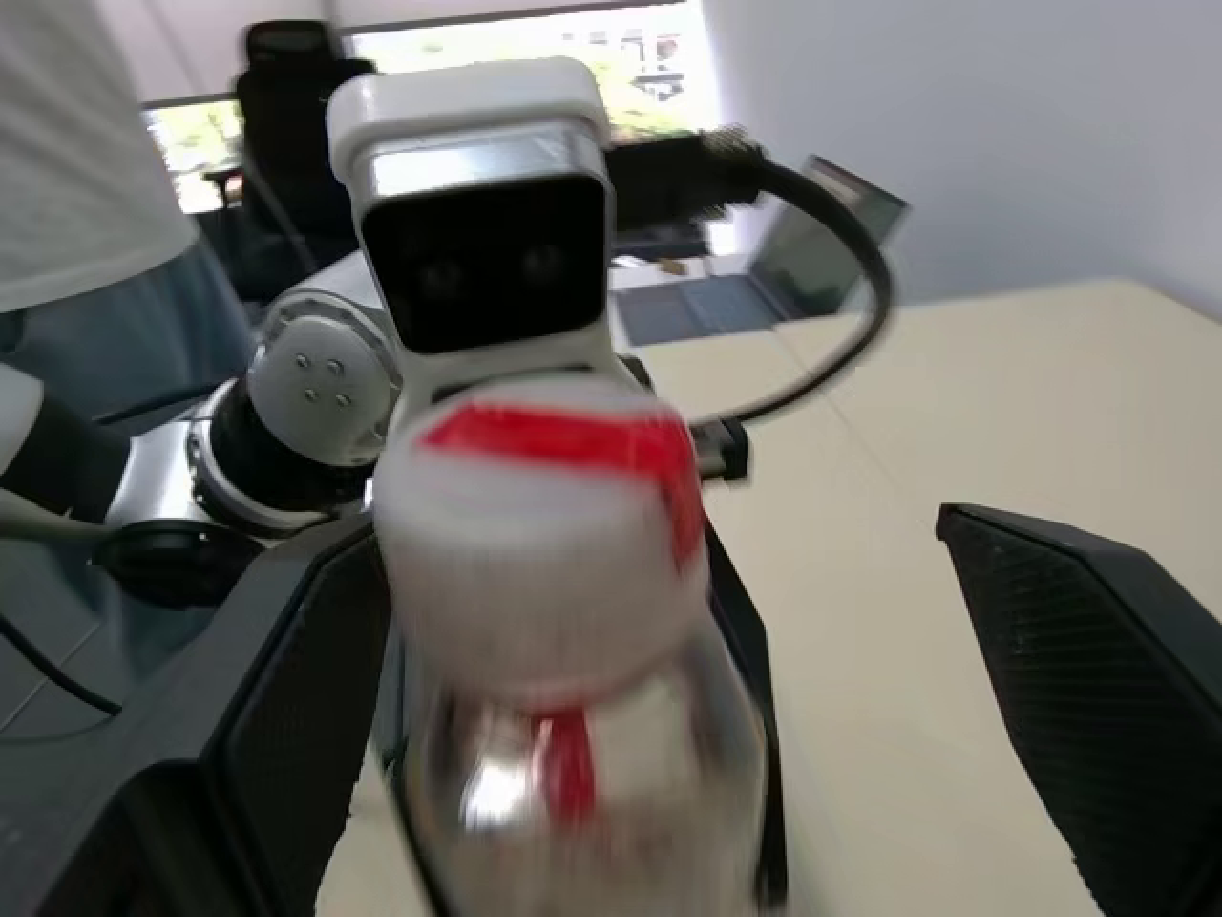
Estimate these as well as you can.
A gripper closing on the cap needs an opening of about 3.7 cm.
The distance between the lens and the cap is 8.3 cm.
